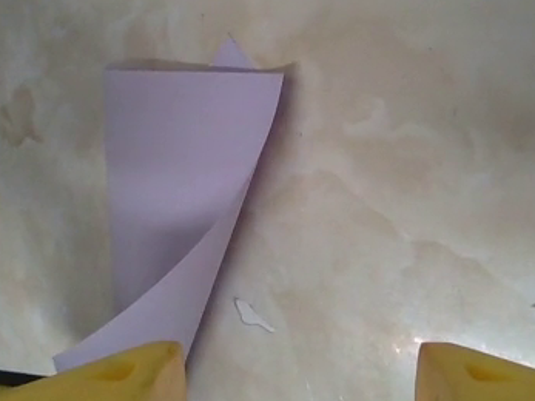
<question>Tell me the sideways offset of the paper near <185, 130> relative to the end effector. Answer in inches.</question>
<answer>left 1.4 in</answer>
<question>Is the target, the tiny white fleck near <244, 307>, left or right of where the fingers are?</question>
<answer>left</answer>
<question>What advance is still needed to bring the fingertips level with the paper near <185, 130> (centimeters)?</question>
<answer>10.2 cm</answer>
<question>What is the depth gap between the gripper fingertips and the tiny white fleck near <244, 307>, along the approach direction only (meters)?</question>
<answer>0.071 m</answer>
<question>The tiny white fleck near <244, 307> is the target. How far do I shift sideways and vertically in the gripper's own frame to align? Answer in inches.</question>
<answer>left 0.6 in; down 1.9 in</answer>
